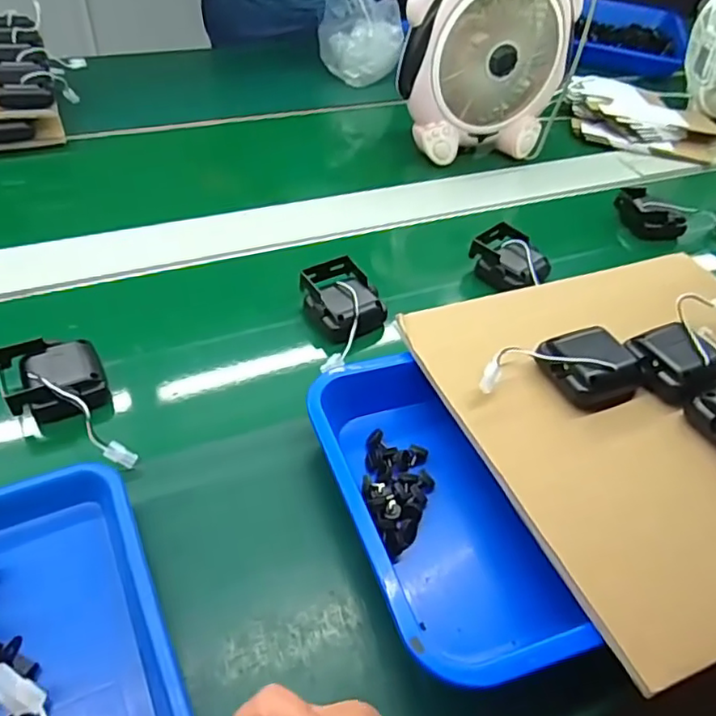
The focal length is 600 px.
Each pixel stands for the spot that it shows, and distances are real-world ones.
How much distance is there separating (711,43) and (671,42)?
0.36 meters

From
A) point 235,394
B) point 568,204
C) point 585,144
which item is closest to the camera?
point 235,394

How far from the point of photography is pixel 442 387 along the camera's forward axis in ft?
1.61

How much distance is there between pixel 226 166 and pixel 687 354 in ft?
2.83

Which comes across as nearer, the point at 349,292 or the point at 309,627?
the point at 309,627

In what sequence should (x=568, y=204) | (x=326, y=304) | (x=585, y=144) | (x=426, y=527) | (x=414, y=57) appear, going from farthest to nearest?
(x=585, y=144), (x=568, y=204), (x=414, y=57), (x=326, y=304), (x=426, y=527)

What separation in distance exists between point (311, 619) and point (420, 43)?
71.9 cm

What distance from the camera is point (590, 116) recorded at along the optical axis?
1.01 m

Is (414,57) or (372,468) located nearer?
(372,468)

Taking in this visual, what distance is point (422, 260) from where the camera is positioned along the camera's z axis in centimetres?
103.3

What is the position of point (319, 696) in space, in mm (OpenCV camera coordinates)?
(-24, 211, 368)

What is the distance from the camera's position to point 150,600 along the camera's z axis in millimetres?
373

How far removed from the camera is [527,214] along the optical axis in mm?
957

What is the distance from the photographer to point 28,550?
414 mm

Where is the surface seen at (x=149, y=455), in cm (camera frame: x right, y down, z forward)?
(-17.4, 8.2, 48.8)

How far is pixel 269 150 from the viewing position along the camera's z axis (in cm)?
112.4

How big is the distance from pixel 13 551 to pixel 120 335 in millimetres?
250

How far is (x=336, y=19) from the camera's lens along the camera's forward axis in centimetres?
104.5

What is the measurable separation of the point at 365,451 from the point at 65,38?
2.08 metres

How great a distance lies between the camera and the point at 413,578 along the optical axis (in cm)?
43.1

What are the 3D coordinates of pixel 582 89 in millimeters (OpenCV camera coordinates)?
(390, -466, 1063)

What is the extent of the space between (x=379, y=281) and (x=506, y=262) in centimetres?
38.5

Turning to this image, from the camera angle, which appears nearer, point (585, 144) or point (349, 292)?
point (349, 292)
